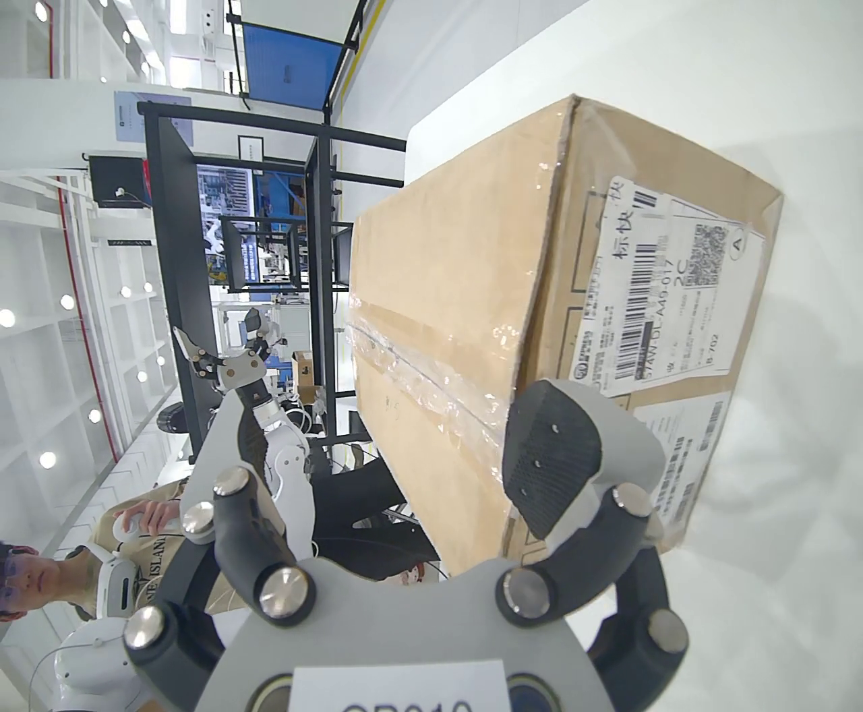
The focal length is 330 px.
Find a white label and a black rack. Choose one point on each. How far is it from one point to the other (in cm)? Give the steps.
White label: at (675, 270), depth ≈ 13.8 cm
Black rack: at (175, 164), depth ≈ 69.0 cm
Offset across the image ≈ 76.4 cm
Depth offset = 69.0 - 13.8 = 55.2 cm
Total distance = √(offset across the image² + depth offset²) = √(76.4² + 55.2²) = 94.3 cm
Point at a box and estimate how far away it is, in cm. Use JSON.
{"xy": [588, 245], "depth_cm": 11.9}
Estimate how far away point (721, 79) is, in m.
0.168
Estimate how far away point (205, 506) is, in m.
0.075
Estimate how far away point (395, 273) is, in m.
0.260
